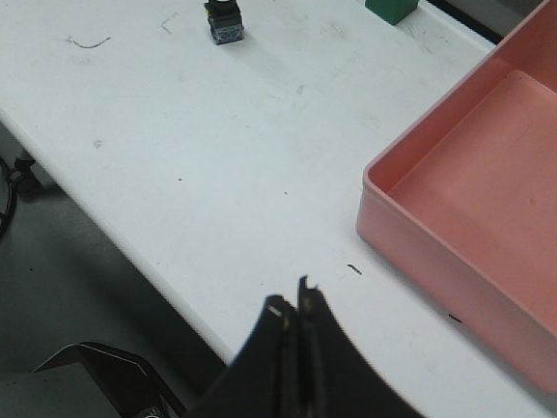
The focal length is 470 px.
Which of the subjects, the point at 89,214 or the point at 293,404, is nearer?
the point at 293,404

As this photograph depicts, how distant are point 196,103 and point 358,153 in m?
0.18

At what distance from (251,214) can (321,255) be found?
7.9 cm

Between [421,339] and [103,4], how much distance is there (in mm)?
516

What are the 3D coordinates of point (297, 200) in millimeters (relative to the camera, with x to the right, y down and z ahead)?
(19, -9, 471)

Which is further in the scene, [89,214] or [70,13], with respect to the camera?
[70,13]

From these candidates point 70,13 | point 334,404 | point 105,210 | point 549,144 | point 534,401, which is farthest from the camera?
point 70,13

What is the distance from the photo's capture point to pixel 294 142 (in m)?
0.50

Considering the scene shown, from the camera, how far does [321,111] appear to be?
0.52m

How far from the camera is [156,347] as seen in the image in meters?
1.10

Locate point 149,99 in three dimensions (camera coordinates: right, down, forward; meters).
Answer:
(-0.140, -0.118, 0.516)

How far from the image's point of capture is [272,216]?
1.514 feet

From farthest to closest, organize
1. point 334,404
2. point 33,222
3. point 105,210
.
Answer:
1. point 33,222
2. point 105,210
3. point 334,404

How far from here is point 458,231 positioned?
457mm

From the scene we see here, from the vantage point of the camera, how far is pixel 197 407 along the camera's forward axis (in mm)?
71

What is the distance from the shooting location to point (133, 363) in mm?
1021

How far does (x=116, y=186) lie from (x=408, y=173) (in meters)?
0.29

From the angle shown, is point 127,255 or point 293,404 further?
point 127,255

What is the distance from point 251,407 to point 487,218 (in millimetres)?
447

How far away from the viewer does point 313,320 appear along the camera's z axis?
0.10 m

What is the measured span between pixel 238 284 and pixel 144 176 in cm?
14.7

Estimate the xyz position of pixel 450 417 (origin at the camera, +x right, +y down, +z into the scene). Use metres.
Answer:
(0.138, 0.168, 0.387)

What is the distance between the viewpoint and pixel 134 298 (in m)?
1.15
